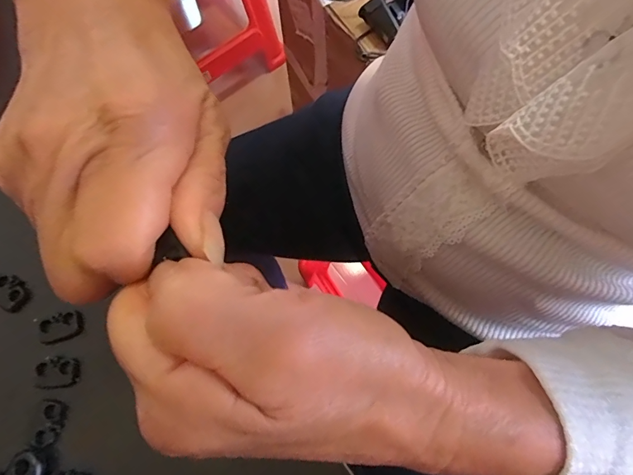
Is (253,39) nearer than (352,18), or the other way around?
(352,18)

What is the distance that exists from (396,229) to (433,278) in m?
0.045

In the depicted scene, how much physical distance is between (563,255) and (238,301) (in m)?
0.223

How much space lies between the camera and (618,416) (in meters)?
0.128

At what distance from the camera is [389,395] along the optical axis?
108mm

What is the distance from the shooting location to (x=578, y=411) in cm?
12.7

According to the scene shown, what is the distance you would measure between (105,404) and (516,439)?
165 mm

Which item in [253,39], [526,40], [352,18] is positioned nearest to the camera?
[526,40]

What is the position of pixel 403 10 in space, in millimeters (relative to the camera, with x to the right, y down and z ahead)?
(116, -300, 518)

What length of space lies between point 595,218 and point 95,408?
27.7 centimetres

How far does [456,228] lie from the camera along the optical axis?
0.835 feet

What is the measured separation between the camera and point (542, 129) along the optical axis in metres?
0.155

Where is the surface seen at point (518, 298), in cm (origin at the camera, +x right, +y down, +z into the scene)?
(13.8, 4.1, 26.7)

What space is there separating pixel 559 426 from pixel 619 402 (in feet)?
0.086

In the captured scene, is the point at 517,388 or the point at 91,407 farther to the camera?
the point at 91,407

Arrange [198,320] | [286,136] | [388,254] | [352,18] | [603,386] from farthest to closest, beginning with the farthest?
1. [352,18]
2. [286,136]
3. [388,254]
4. [603,386]
5. [198,320]

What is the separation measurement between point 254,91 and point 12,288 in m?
1.049

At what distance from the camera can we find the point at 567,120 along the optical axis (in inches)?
5.89

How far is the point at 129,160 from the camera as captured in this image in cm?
11.1

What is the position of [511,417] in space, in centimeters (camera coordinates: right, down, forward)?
(6.0, 5.5, 12.0)

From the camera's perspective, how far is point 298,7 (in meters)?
0.682

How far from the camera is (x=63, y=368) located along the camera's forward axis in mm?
173

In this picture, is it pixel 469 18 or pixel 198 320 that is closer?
pixel 198 320
